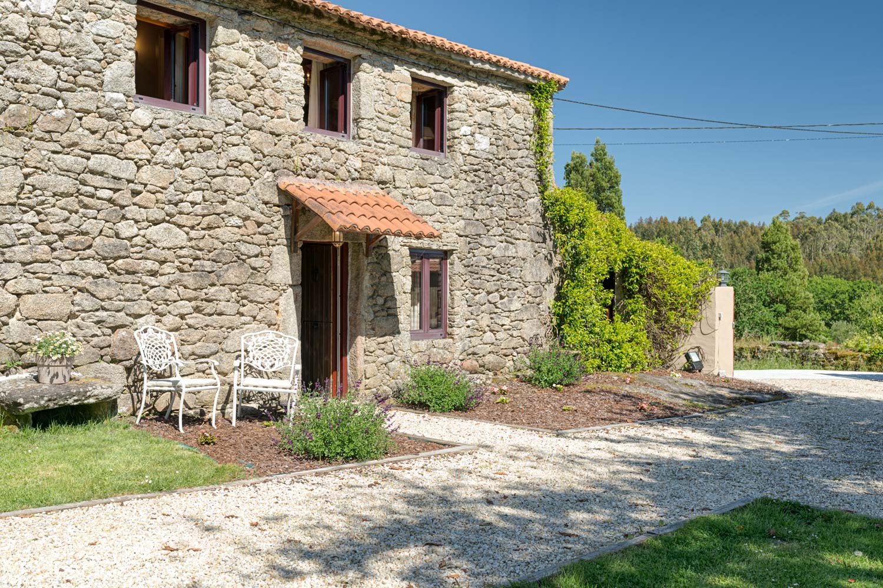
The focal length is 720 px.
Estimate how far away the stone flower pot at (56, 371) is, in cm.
668.4
